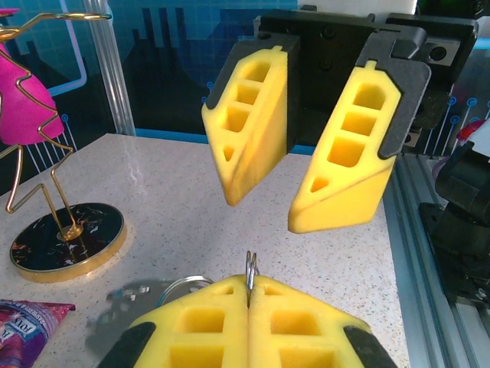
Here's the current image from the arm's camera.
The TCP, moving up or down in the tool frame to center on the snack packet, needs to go 0.201m down.
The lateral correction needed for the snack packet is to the left.
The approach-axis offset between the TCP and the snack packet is 0.141m.
